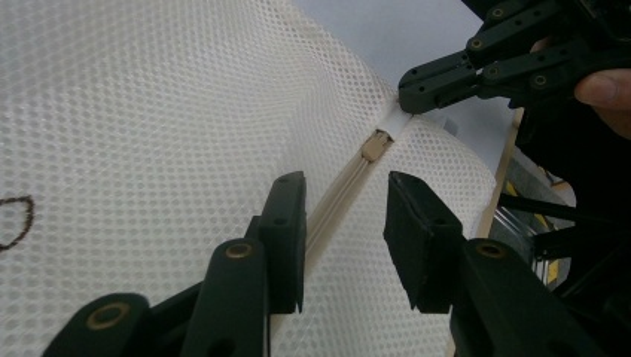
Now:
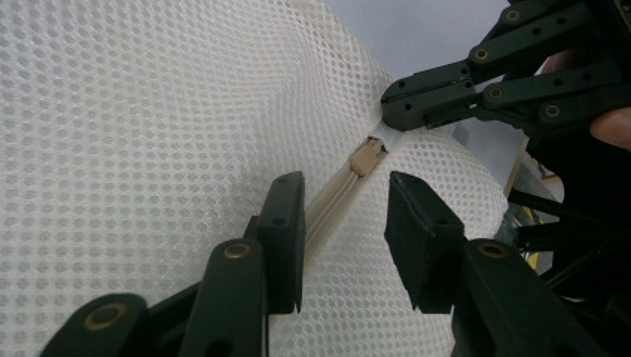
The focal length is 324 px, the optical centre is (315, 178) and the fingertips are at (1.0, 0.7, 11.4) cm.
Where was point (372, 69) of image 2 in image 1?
[374, 78]
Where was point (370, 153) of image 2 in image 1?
[378, 144]
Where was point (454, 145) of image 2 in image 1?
[446, 135]
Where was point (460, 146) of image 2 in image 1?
[451, 136]
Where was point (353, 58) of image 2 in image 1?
[358, 71]
